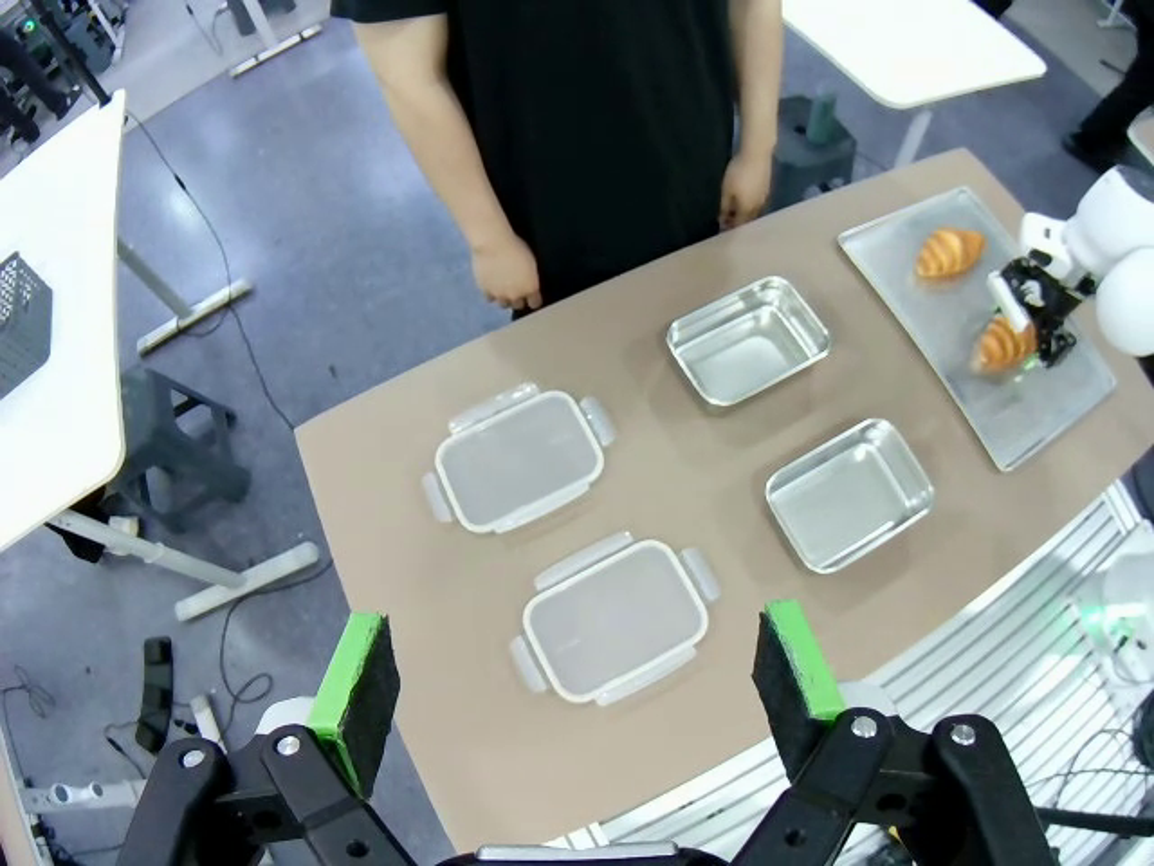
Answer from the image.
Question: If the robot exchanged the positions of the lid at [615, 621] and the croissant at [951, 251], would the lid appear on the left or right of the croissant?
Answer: Right

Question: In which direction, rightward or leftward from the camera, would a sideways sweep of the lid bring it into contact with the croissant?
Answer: Rightward

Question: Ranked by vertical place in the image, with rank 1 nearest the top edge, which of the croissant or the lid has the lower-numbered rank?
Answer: The croissant

